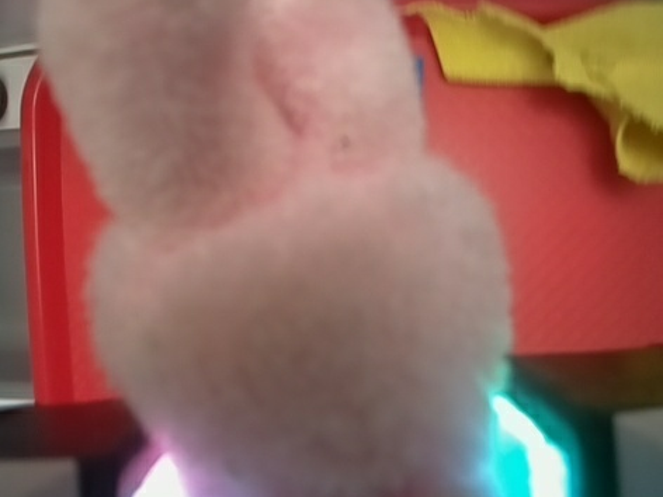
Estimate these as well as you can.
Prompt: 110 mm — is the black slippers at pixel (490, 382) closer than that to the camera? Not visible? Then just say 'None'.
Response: None

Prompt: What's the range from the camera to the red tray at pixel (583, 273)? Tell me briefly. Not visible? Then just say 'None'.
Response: In camera coordinates, the red tray at pixel (583, 273) has a depth of 263 mm.

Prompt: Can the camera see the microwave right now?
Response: no

